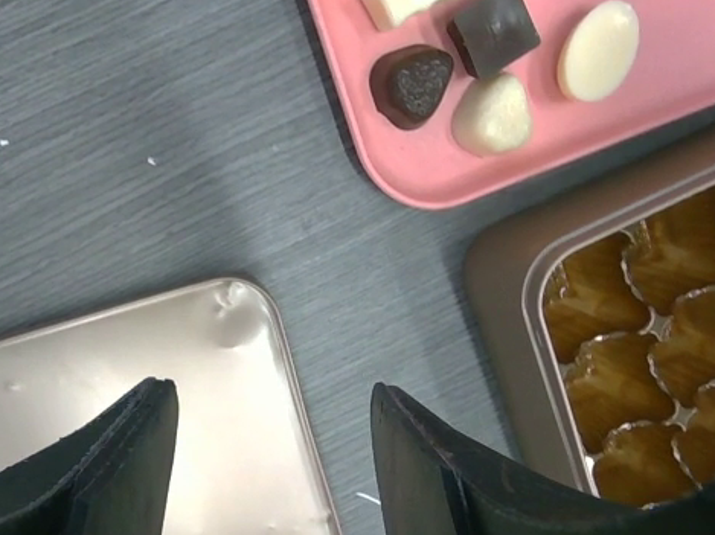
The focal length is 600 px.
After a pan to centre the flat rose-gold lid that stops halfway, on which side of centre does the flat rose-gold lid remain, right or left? left
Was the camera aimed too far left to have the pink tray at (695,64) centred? yes
